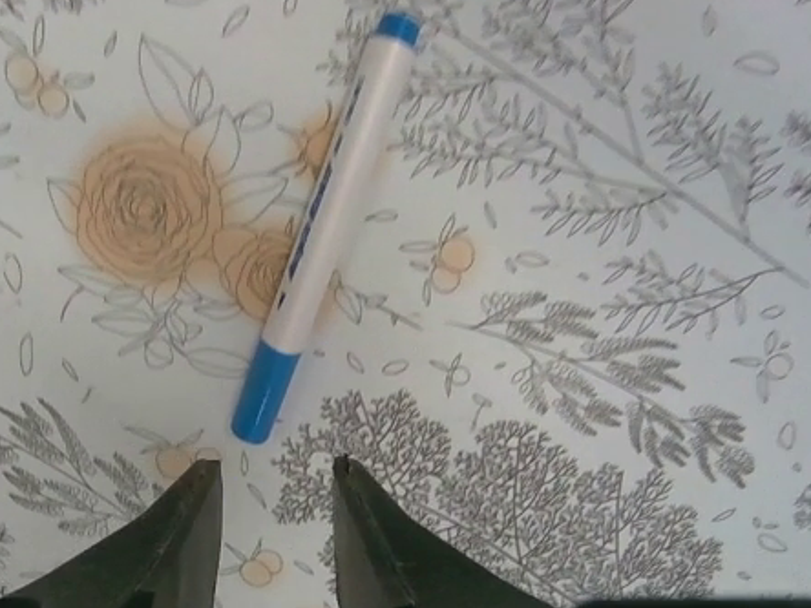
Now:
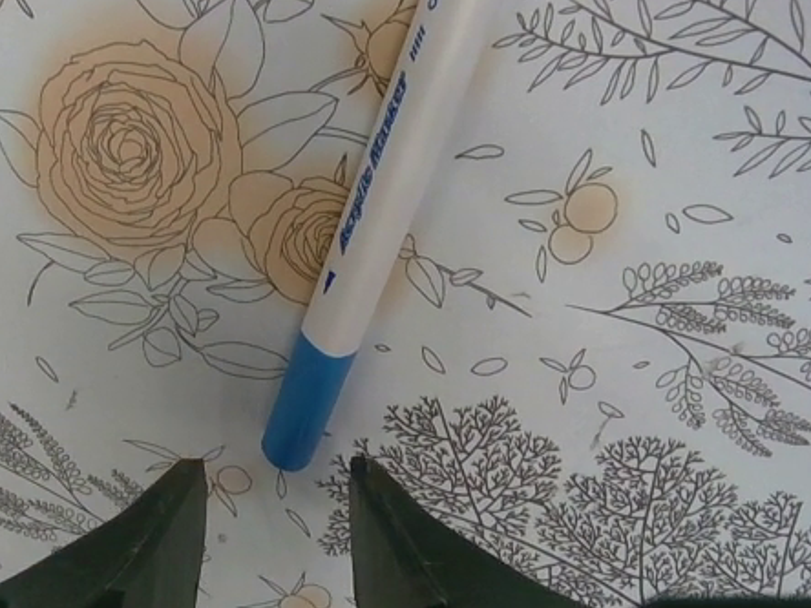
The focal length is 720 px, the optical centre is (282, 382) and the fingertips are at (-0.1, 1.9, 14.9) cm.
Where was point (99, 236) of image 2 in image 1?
[118, 269]
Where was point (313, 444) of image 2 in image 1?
[268, 429]
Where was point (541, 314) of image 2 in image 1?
[429, 329]
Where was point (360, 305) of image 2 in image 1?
[303, 319]
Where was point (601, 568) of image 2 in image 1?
[487, 530]
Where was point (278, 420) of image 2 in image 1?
[243, 410]
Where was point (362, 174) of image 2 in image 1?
[303, 227]
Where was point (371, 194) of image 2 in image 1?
[310, 241]
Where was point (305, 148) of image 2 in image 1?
[265, 211]
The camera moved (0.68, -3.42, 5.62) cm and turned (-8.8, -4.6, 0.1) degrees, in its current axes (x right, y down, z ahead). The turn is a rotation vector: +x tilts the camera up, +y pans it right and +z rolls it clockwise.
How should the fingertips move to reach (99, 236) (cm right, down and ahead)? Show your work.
Match in image 1: (118, 269)
Lens distortion: small
With the camera's turn undone = (118, 269) rotated by (8.8, 4.6, -0.1) degrees = (173, 155)
Disparity in y = 155 - 236 = -81 px
Pixels from centre = 155 - 382 = -227 px
Depth = (focal length × move down - pixels from centre × move ahead) / disparity = (720 × (-3.42) - (-227) × 5.62) / (-81) = (-2462.4 - (-1275.74)) / (-81) = -1186.66 / (-81) = 14.7 cm
Right of the camera = (x - centre x) × depth / focal length = (99 - 282) × 14.7 / 720 = -3.7 cm
Down from the camera = (y - centre y) × depth / focal length = (236 - 382) × 14.7 / 720 = -3.0 cm
Offset = (right, down, depth) - fingertips = (-3.7, -3.0, 14.7) - (-0.1, 1.9, 14.9) = (-3.6, -4.9, -0.2) cm
Would closing now pinch that exact spot? no
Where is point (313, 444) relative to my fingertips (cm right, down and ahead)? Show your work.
Match in image 1: (268, 429)
Lens distortion: small
With the camera's turn undone = (268, 429) rotated by (8.8, 4.6, -0.1) degrees = (326, 318)
Disparity in y = 318 - 444 = -126 px
Pixels from centre = 318 - 382 = -64 px
Depth = (focal length × move down - pixels from centre × move ahead) / disparity = (720 × (-3.42) - (-64) × 5.62) / (-126) = (-2462.4 - (-359.68)) / (-126) = -2102.72 / (-126) = 16.7 cm
Right of the camera = (x - centre x) × depth / focal length = (313 - 282) × 16.7 / 720 = 0.7 cm
Down from the camera = (y - centre y) × depth / focal length = (444 - 382) × 16.7 / 720 = 1.4 cm
Offset = (right, down, depth) - fingertips = (0.7, 1.4, 16.7) - (-0.1, 1.9, 14.9) = (0.8, -0.5, 1.8) cm
Would closing now pinch that exact spot? no
